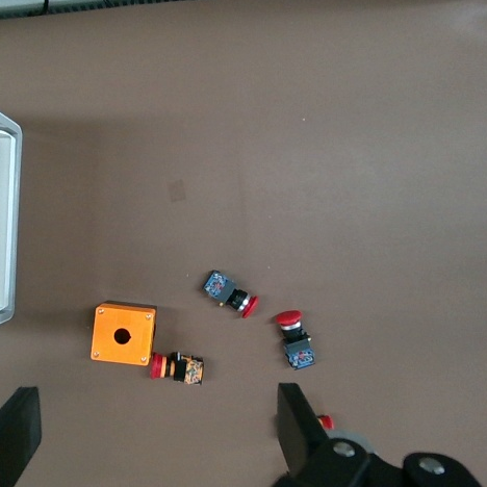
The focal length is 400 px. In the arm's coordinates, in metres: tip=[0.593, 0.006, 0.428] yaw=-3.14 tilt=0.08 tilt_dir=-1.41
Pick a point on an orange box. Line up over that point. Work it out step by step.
Orange box: at (123, 334)
Going straight down, the gripper lands at: (183, 280)
Error right in the image ~ -0.082 m
Error up in the image ~ -0.066 m
Image right, in the arm's axes = (cos(yaw), sin(yaw)) = (cos(-3.14), sin(-3.14)) = (-1.000, -0.002)
Image up, in the arm's axes = (-sin(yaw), cos(yaw)) = (0.002, -1.000)
Move = error right * image right + error up * image up = -0.082 * (-1.000, -0.002) + (-0.066) * (0.002, -1.000) = (0.082, 0.066) m
New position = tip + move = (0.593, 0.006) + (0.082, 0.066) = (0.675, 0.072) m
Length of the move = sqrt(0.082**2 + 0.066**2) = 0.105 m
Already lined up (within 0.02 m)? 0.105 >= 0.02, so no
